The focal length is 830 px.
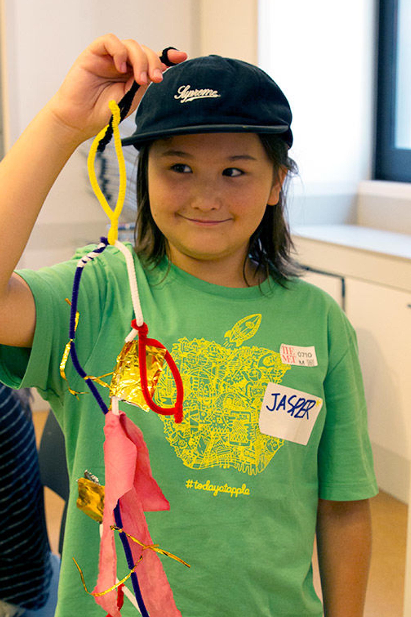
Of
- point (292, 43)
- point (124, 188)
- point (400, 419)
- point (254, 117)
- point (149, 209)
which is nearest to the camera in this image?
point (124, 188)

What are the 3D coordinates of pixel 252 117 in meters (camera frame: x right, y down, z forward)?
(0.05, -0.20, 0.86)

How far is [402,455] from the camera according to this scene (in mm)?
2997

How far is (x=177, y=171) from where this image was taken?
0.89 m

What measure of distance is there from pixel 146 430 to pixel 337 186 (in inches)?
122

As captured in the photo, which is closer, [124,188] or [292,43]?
[124,188]

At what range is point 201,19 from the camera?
411cm

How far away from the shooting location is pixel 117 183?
12.1 ft

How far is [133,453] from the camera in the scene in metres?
0.67

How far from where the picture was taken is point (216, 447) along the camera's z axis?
36.1 inches

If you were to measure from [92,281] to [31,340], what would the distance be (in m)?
0.11

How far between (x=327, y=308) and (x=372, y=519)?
6.62ft

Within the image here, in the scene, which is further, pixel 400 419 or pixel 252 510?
pixel 400 419

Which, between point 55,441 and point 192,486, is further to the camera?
point 55,441

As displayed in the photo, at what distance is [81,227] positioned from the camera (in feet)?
13.2

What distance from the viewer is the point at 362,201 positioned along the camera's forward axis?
387 centimetres

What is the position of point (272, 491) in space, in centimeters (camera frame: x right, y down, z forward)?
(8, 20, 93)

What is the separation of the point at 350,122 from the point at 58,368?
125 inches

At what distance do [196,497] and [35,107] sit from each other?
3329 millimetres

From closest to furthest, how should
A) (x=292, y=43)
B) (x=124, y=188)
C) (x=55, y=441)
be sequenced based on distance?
(x=124, y=188)
(x=55, y=441)
(x=292, y=43)

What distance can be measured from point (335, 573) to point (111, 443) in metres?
0.49

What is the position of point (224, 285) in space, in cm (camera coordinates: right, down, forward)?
(2, -3, 98)

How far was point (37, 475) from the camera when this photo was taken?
1.63 metres
